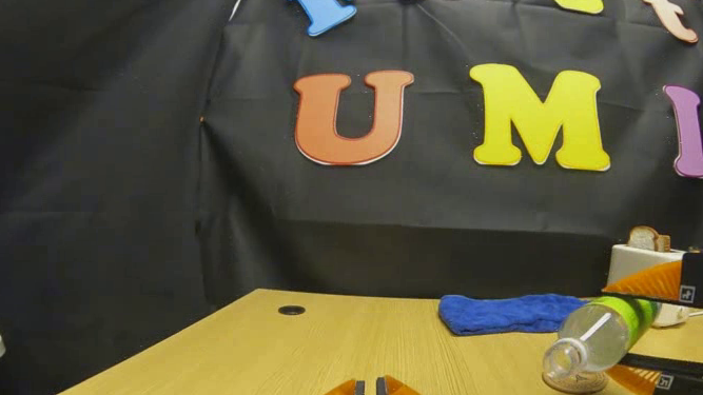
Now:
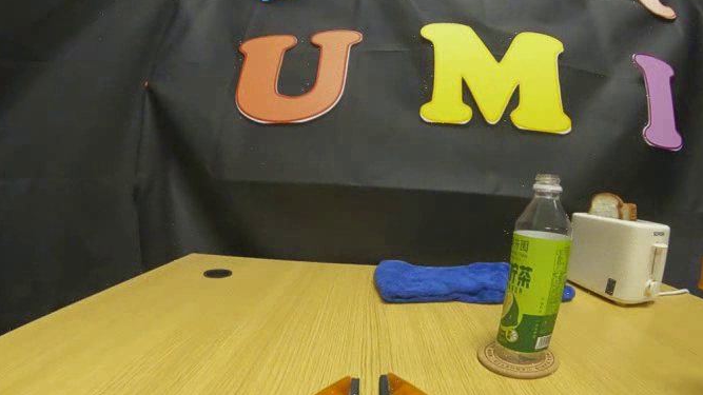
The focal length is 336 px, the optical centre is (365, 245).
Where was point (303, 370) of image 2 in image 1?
out of view
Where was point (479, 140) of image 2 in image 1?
[528, 180]
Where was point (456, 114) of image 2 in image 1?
[507, 155]
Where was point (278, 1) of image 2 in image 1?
[326, 37]
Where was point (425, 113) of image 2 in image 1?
[478, 155]
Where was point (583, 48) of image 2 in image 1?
[617, 82]
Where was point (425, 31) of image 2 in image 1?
[473, 72]
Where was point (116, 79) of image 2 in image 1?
[170, 114]
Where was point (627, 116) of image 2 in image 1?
[660, 149]
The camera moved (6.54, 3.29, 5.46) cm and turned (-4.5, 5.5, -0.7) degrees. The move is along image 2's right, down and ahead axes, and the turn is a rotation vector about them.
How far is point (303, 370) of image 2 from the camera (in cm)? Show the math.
Same point in image 1: out of view, so can't triangulate
Depth ≈ 29.1 cm
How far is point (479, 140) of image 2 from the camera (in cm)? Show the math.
Same point in image 1: (528, 180)
Lens distortion: too large to triangulate
Depth ≈ 64.0 cm
